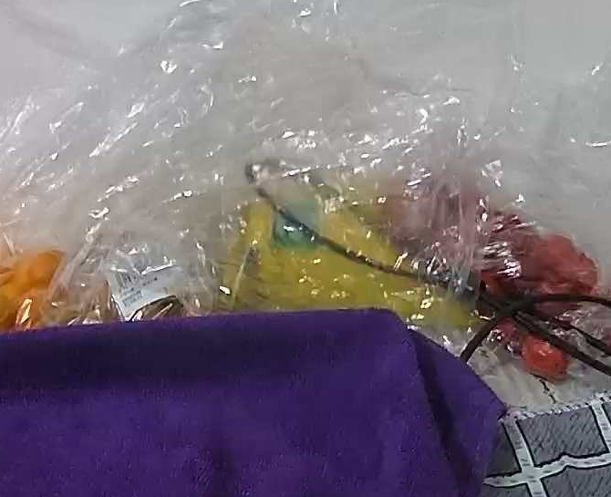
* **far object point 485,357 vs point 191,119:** Point 191,119
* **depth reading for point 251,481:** 19.1 centimetres
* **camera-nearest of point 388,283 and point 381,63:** Point 381,63
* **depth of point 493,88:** 23.2 centimetres
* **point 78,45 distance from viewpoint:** 31.1 centimetres
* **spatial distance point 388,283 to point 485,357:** 5.8 centimetres
